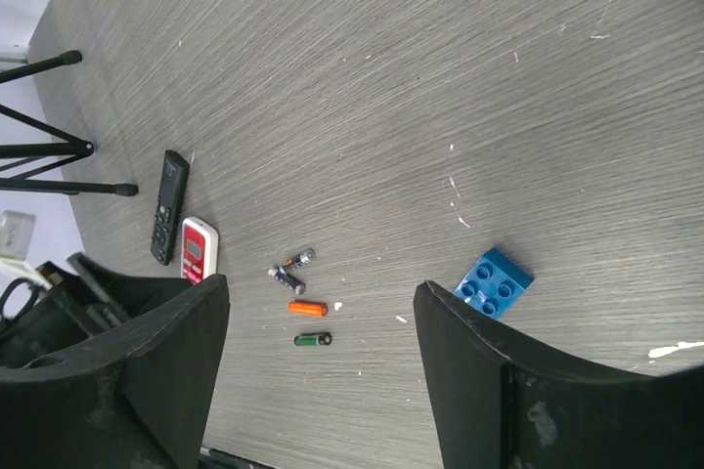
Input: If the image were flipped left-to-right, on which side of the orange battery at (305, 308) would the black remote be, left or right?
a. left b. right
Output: b.
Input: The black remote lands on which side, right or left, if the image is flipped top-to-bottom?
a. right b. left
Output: b.
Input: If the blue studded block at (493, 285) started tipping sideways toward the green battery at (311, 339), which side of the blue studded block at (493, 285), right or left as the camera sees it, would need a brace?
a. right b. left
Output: b.
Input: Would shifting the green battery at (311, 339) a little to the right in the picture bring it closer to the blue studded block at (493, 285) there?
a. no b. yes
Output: b.
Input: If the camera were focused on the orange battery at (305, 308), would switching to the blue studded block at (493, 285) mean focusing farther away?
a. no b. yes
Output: a.
